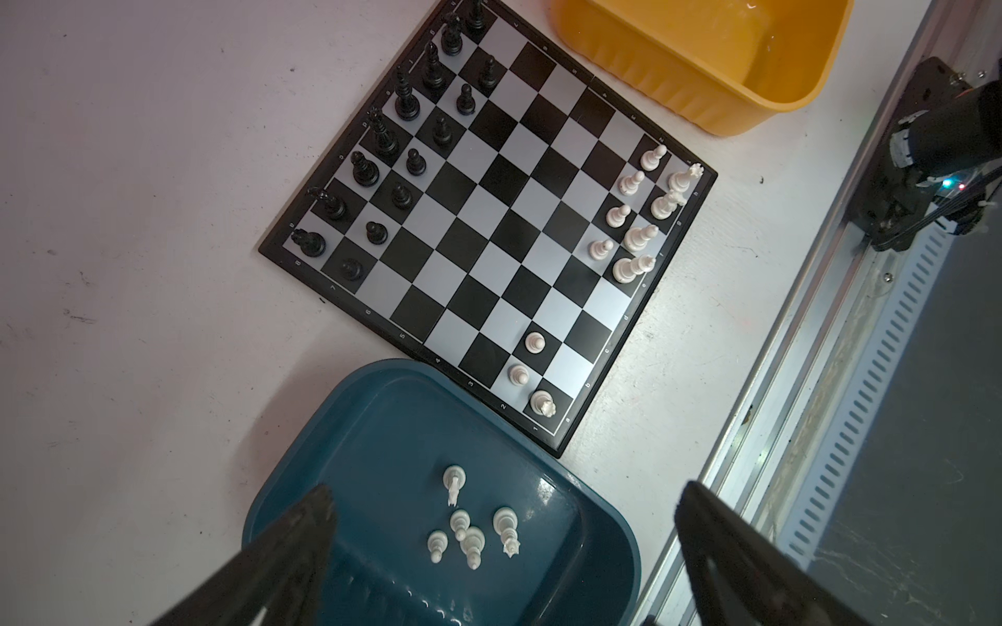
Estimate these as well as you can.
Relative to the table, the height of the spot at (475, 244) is 17 mm.
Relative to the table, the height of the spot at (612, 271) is 17 mm.
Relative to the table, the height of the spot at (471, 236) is 17 mm.
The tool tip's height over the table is 206 mm.
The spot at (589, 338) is 16 mm above the table.
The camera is 303 mm above the table.
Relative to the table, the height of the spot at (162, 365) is 0 mm.
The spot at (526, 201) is 17 mm above the table.
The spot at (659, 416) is 0 mm above the table.
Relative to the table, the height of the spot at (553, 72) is 17 mm.
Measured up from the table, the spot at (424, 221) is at 17 mm.
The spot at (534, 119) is 17 mm above the table.
